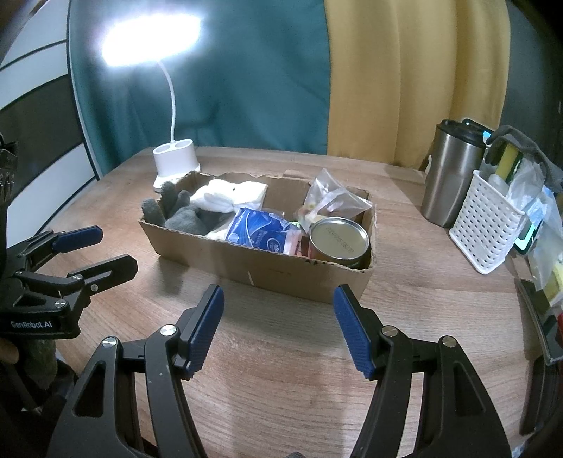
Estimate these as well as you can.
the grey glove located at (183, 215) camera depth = 9.8 inches
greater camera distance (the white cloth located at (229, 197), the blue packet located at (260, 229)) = the white cloth
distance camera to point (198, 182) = 12.1 inches
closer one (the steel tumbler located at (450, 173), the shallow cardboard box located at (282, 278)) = the shallow cardboard box
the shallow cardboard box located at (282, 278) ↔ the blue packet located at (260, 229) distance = 2.1 inches
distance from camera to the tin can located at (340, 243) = 7.3 inches
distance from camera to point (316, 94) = 15.4 inches
